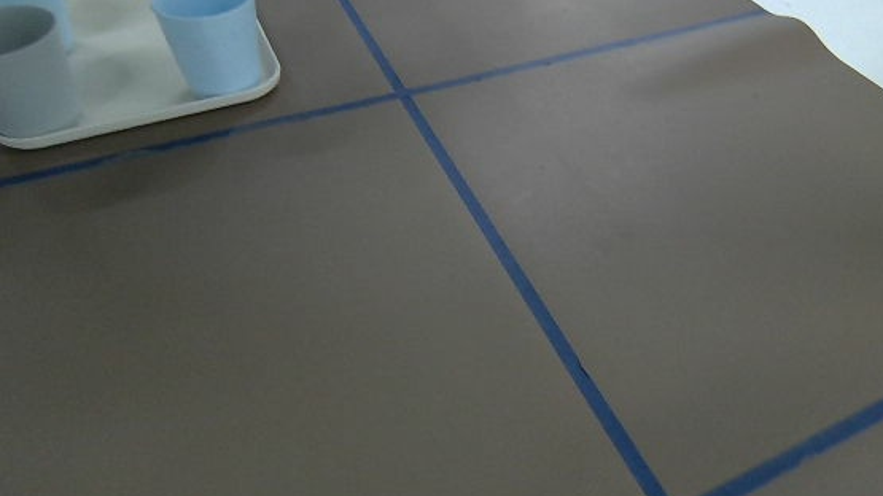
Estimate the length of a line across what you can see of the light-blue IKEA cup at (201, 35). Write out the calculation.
True size: about 6.6 cm
Opposite edges: (168, 39), (256, 30)
Apparent size = sqrt((256 - 168)^2 + (39 - 30)^2) = 88 px
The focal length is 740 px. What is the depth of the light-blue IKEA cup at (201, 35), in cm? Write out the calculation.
Distance from the camera = focal length * true size / apparent size = 740 * 6.6 / 88 = 55.5 cm
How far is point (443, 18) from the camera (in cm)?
73.4
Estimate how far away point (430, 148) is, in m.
0.576
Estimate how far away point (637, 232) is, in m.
0.513
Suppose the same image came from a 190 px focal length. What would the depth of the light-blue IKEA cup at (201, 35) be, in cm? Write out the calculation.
Distance from the camera = focal length * true size / apparent size = 190 * 6.6 / 88 = 14.2 cm
